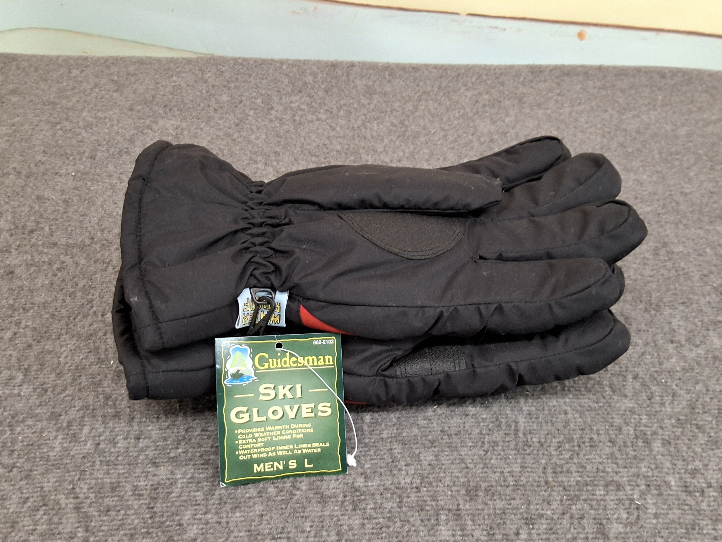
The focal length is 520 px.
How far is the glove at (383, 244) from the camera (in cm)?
29.4
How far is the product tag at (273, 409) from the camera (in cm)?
26.1
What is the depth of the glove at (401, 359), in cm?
31.1
